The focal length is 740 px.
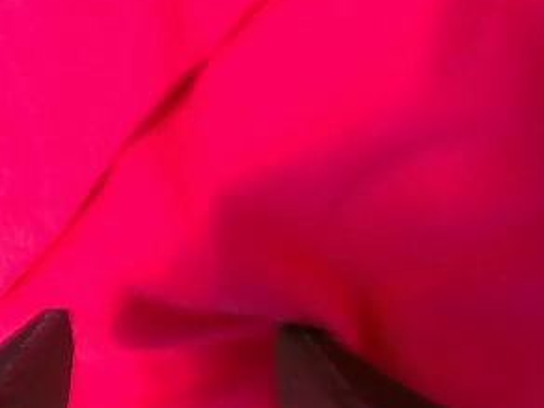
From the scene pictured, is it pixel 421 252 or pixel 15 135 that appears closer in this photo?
pixel 421 252

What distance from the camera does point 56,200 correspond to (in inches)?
6.43

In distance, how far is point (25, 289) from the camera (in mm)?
177

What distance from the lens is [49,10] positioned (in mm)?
142

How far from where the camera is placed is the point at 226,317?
0.157m

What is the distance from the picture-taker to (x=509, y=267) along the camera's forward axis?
132 millimetres

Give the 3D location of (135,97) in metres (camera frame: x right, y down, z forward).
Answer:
(-0.027, -0.021, 0.145)

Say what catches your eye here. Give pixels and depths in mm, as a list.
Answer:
- cloth (142, 58): 140 mm

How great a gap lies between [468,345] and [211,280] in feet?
0.167

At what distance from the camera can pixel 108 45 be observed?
142 millimetres

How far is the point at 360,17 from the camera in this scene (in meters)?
0.121

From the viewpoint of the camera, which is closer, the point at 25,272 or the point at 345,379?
the point at 345,379

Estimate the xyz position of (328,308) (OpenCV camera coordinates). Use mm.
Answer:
(11, 21, 147)

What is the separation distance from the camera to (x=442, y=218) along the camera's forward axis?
13.2 cm

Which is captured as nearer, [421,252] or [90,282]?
[421,252]
